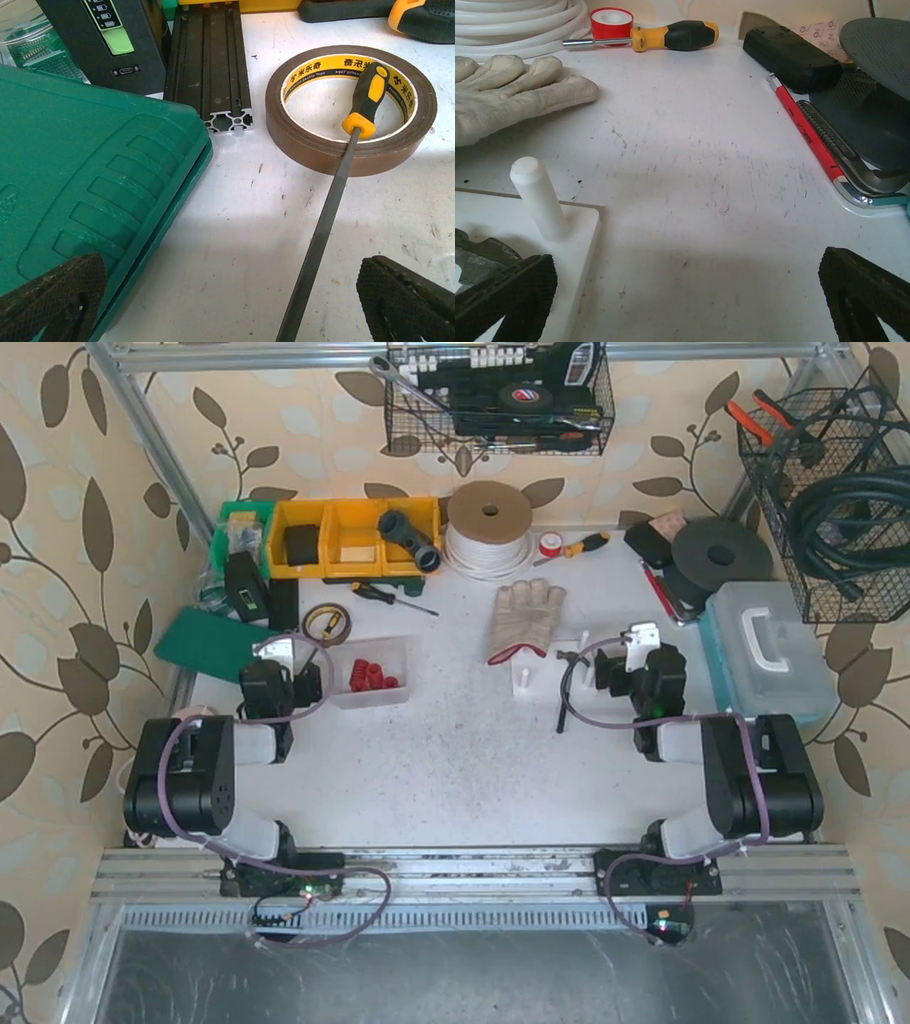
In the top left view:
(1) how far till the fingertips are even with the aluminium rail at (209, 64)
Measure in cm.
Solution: 15.1 centimeters.
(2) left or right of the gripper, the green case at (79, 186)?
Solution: Left.
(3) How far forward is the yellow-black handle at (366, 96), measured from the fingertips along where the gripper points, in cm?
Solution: 9.1 centimeters.
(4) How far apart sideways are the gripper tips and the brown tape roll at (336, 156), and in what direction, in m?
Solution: 0.054 meters to the right.
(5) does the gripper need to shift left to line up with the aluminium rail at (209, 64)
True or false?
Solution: True.
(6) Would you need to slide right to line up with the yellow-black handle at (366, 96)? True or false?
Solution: True.
